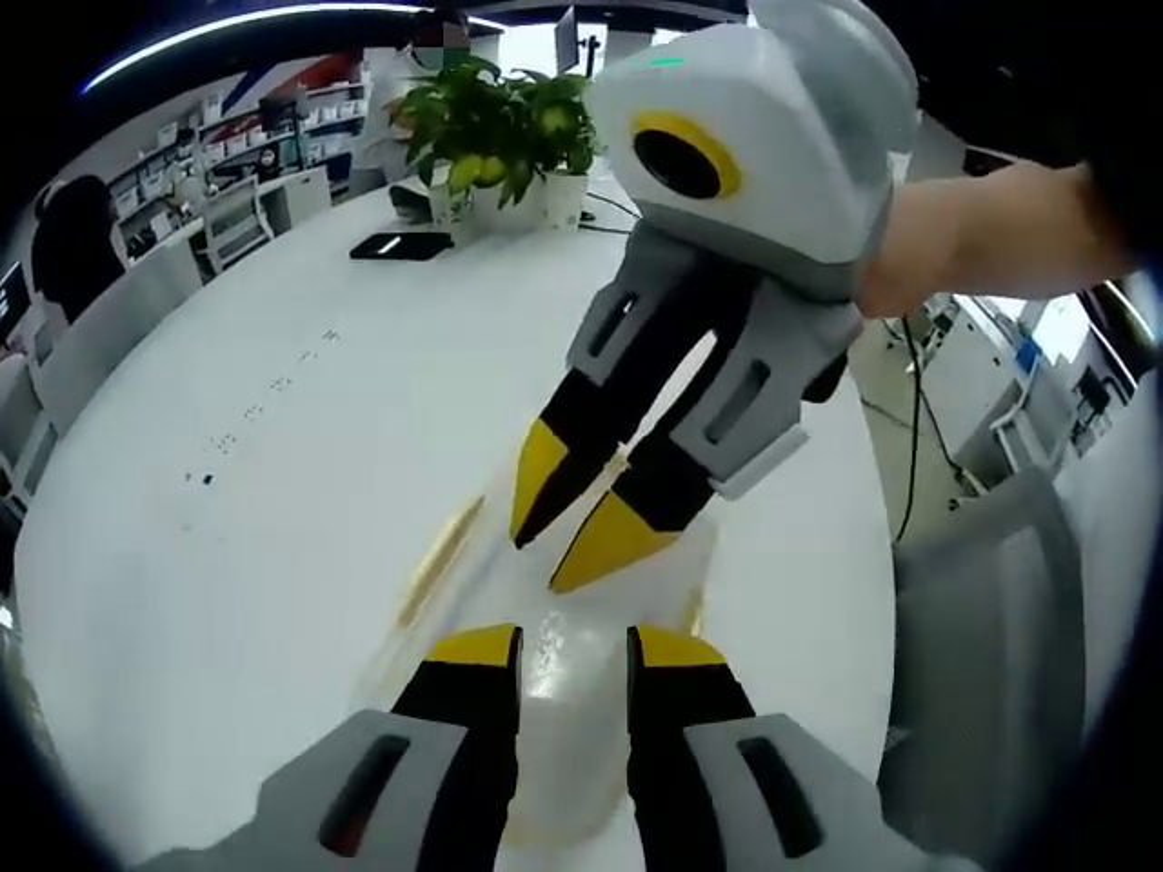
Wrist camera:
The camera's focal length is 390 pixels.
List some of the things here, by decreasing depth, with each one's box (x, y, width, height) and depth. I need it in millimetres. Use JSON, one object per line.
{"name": "white plant pot", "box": [429, 183, 43, 48], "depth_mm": 544}
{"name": "white plant pot", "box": [472, 173, 115, 60], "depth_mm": 506}
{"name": "black smartphone", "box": [349, 231, 103, 31], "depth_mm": 493}

